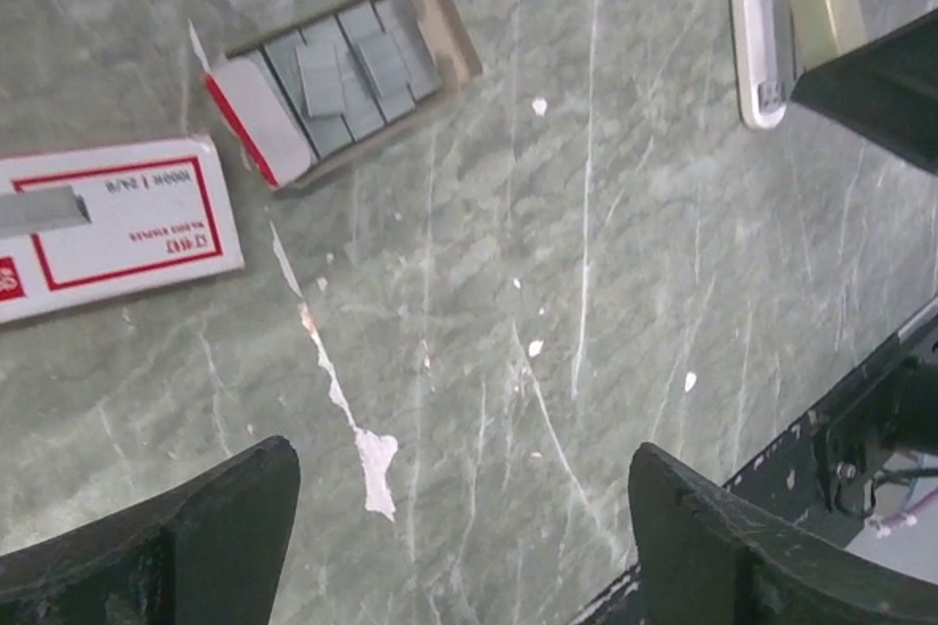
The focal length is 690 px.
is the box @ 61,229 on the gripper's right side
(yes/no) no
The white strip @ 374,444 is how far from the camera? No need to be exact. 25 centimeters
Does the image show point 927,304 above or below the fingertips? above
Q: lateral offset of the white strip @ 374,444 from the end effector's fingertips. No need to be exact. 4 centimeters to the left
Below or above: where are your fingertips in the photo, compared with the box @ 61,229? below
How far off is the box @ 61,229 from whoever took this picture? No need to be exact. 17 centimeters
